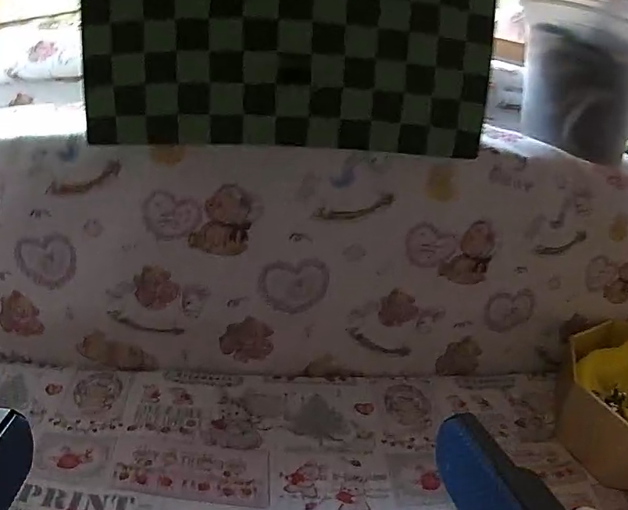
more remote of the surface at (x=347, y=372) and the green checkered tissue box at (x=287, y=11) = surface at (x=347, y=372)
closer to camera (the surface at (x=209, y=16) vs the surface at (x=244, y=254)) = surface at (x=209, y=16)
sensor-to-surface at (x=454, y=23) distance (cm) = 17.9
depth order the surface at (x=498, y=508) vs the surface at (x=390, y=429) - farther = surface at (x=390, y=429)
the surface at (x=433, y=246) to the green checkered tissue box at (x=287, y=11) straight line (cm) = 13.9
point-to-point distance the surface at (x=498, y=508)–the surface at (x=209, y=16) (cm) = 18.1
